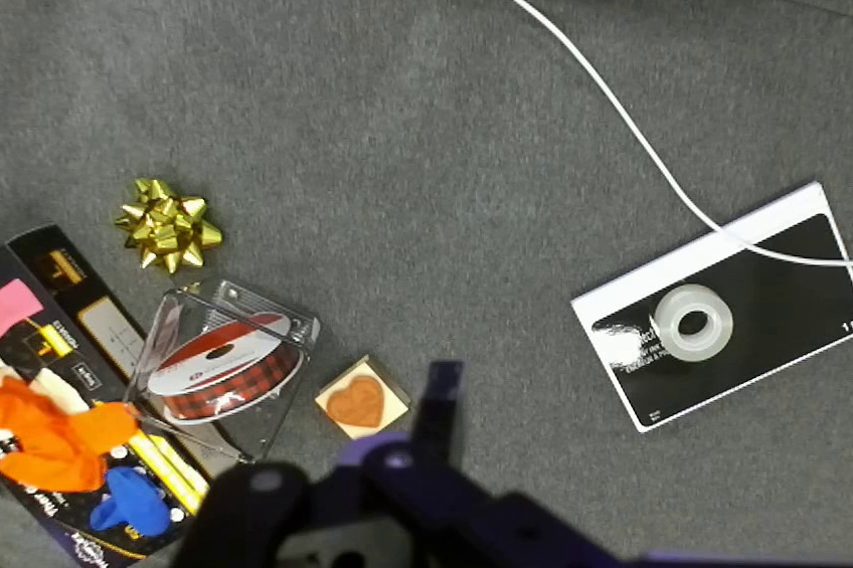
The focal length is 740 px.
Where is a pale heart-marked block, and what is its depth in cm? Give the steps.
Pixel: (363, 402)
Endpoints: (341, 374), (384, 429)
Span in pixels = √((384 − 341)² + (429 − 374)²) = 70 px
True span ≈ 5.3 cm
Distance = focal length × true span ÷ span in pixels = 740 × 5.3 ÷ 70 = 56.0 cm
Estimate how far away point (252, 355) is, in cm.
48.4
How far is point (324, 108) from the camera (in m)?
0.509
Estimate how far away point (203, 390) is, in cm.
46.3
